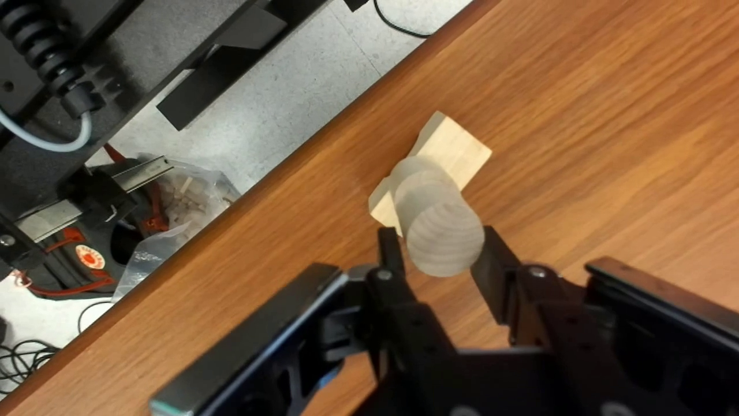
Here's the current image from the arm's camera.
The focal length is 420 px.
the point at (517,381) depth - 3.3 in
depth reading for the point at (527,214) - 9.5 in
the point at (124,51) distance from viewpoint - 9.6 in
